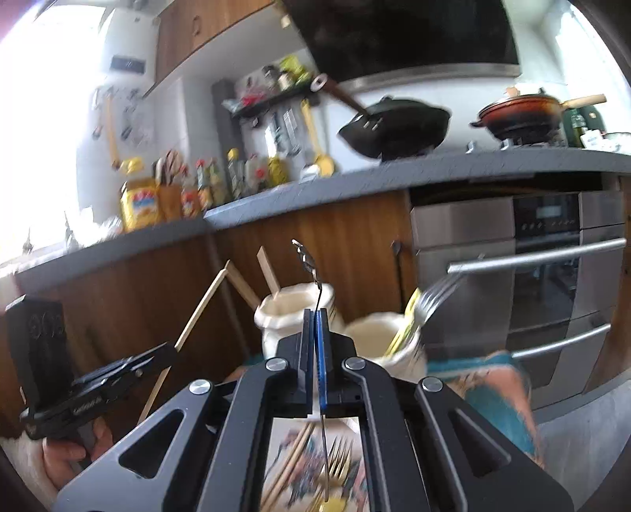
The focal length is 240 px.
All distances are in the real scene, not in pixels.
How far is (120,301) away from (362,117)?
66.2 centimetres

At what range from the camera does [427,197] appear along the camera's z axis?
40.2 cm

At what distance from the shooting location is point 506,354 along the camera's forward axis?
255 mm

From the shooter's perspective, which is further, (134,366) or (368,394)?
(134,366)

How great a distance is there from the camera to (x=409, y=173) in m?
0.354

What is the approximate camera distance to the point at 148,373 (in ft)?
0.456

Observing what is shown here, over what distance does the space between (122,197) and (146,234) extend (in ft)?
1.746

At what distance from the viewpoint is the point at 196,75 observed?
2.715 feet

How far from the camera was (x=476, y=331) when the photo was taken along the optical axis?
40.2cm

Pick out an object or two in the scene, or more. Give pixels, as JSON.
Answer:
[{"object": "spoon", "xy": [316, 283]}]

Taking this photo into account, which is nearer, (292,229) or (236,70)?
(292,229)

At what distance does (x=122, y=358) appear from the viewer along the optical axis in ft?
1.054

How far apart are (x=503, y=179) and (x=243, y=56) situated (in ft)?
3.694

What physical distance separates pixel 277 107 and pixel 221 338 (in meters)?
0.953

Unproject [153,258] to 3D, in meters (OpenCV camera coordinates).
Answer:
(-0.332, 0.001, 0.429)

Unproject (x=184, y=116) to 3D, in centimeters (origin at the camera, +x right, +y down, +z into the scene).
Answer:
(-56.8, -63.4, 83.6)

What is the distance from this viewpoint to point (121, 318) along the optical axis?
0.340 metres

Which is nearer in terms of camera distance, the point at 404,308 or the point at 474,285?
the point at 474,285
